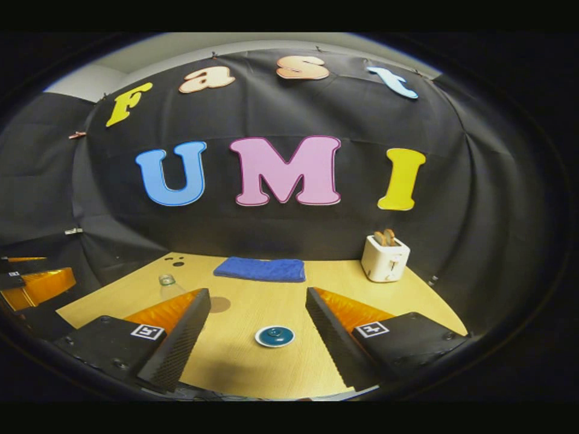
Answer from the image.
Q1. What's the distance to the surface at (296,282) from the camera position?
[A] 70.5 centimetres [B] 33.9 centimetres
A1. A

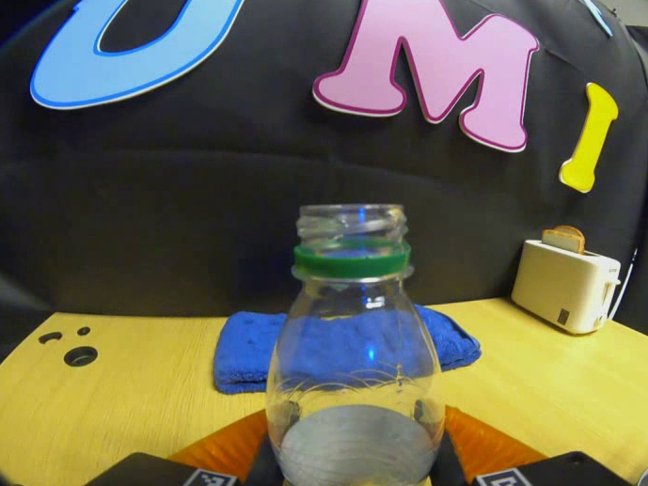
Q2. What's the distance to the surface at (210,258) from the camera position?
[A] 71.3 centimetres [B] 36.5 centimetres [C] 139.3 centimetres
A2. B

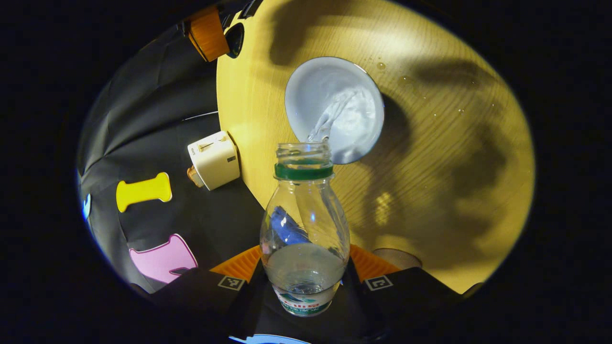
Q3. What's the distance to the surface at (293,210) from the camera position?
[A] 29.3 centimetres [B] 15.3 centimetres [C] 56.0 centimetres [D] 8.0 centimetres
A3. D

